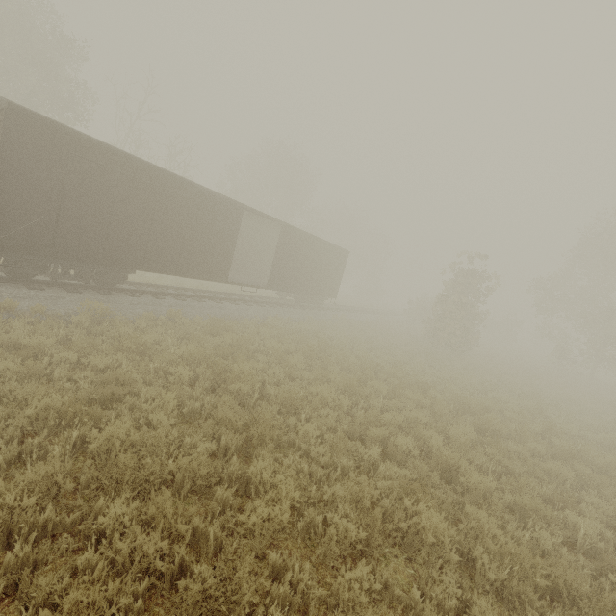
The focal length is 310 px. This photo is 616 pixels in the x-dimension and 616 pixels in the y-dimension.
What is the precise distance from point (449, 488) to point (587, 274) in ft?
106

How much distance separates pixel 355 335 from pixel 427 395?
8125 mm

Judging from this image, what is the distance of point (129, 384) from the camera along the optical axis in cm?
627

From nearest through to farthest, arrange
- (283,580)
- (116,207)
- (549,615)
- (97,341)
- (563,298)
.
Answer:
(283,580), (549,615), (97,341), (116,207), (563,298)

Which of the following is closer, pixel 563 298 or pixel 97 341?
pixel 97 341

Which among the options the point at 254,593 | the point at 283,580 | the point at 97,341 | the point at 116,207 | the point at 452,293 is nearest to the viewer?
the point at 254,593

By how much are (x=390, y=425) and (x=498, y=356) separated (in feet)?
71.4

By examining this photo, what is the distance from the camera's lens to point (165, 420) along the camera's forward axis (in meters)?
5.18

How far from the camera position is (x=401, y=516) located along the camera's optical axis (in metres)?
4.64

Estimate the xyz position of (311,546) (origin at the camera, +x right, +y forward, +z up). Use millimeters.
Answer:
(45, 4086, -3160)

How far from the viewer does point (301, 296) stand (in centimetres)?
2056

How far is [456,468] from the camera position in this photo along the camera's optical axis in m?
6.13

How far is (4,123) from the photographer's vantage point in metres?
7.54

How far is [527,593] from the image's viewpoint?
3926mm

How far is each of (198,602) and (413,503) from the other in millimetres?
3314

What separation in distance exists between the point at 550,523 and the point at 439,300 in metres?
16.3

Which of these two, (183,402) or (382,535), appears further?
(183,402)

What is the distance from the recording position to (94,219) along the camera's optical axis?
960 centimetres

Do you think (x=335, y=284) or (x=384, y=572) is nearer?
(x=384, y=572)

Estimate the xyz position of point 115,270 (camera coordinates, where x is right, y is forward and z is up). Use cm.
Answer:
(-680, 1091, 131)

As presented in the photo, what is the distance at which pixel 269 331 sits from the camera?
528 inches
